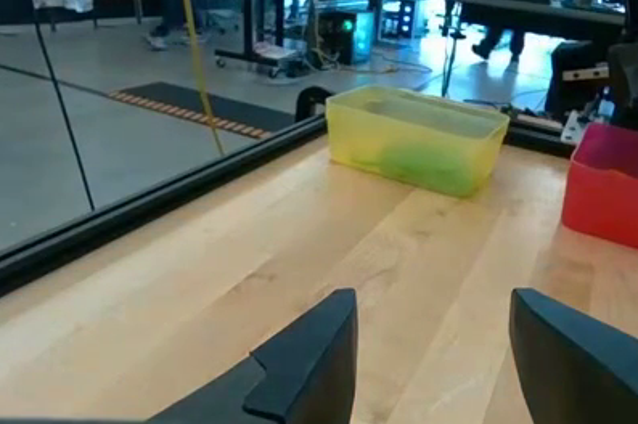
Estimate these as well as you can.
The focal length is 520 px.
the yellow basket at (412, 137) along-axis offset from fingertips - 442 millimeters
